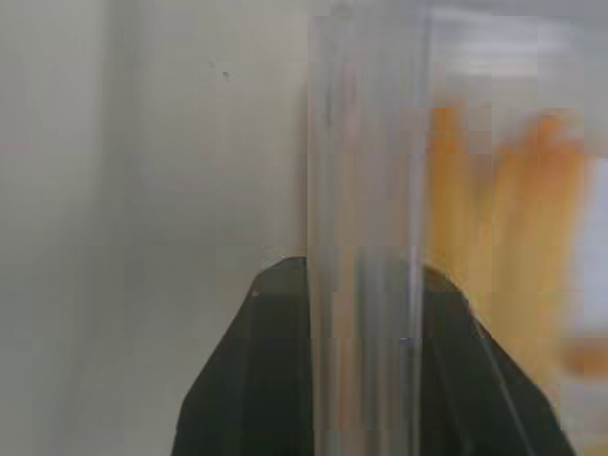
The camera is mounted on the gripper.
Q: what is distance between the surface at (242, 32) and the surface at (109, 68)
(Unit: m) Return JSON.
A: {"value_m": 0.029}
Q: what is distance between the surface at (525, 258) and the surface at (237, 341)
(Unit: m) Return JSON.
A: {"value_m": 0.075}
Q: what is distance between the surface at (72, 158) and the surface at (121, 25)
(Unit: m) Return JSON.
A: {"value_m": 0.030}
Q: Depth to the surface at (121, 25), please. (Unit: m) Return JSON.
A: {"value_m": 0.117}
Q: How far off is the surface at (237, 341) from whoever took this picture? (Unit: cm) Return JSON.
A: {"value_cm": 7.1}
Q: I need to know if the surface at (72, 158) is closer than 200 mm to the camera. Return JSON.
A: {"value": true}
